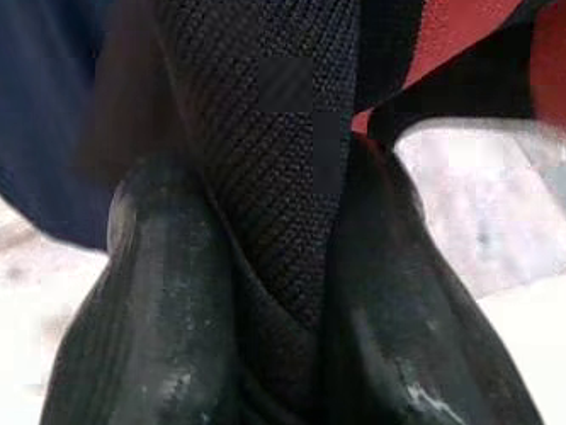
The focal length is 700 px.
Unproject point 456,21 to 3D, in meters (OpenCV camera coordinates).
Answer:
(0.018, -0.021, 0.073)

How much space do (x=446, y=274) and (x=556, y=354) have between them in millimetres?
868

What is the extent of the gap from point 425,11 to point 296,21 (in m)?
0.02

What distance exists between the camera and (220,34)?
2.40 inches

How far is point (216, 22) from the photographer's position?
6.1cm

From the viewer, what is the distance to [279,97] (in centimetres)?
6.3

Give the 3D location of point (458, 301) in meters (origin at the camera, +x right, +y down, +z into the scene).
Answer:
(0.015, 0.008, 0.064)

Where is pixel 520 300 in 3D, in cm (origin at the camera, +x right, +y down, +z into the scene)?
(29.5, 10.7, 90.2)

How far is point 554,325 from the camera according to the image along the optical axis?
0.88 metres

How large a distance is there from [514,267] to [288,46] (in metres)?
0.92

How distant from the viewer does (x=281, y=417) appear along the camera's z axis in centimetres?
6.7

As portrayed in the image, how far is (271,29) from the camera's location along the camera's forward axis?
0.06 meters

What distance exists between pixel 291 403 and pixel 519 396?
20mm

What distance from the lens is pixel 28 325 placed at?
32.87 inches

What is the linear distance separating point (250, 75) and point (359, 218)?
1.8cm

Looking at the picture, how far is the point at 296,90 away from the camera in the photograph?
6.3cm

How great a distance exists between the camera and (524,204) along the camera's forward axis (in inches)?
38.73
